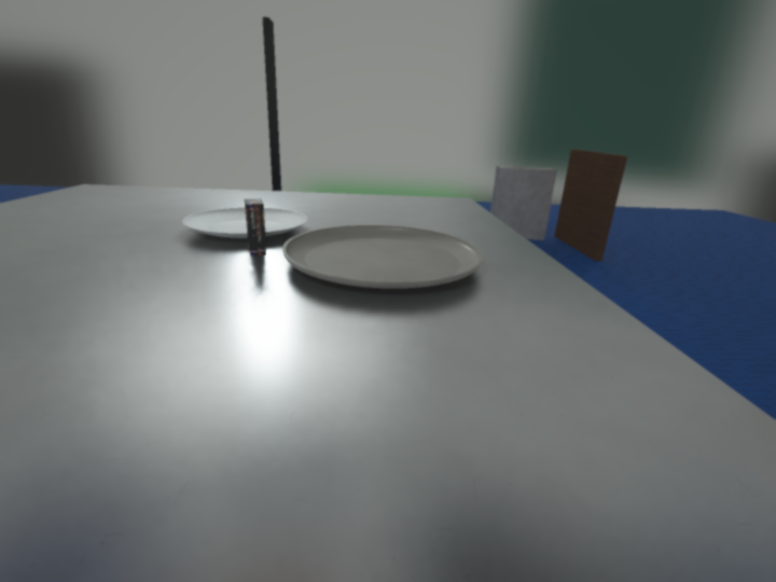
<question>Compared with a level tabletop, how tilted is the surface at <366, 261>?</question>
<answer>0°</answer>
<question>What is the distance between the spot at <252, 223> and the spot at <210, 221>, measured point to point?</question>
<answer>20.7 cm</answer>
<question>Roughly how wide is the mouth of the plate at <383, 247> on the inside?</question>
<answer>25.8 cm</answer>
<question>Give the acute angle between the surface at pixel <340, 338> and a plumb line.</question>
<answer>90°</answer>
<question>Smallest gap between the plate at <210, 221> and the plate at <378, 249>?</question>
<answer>3.8 cm</answer>
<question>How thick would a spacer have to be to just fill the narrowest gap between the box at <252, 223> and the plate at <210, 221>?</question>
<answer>1.3 cm</answer>
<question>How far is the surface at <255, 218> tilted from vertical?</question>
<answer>0°</answer>
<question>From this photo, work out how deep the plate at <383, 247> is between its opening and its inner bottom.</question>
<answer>1.5 cm</answer>
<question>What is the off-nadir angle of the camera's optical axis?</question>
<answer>68°</answer>
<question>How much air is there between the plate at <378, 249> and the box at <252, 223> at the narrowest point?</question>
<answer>2.7 cm</answer>
